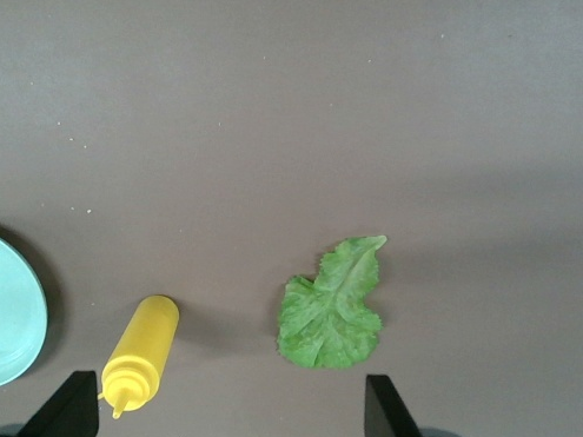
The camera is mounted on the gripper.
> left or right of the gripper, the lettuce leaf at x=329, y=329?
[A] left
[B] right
B
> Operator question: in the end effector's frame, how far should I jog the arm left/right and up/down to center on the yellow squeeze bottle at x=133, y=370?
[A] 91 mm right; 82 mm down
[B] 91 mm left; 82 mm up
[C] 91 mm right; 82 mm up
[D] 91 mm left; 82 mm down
D
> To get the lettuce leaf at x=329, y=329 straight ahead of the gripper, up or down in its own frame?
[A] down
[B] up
A
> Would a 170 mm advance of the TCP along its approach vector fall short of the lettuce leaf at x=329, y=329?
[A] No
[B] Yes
B
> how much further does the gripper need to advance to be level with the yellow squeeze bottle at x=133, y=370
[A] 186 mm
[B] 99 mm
A
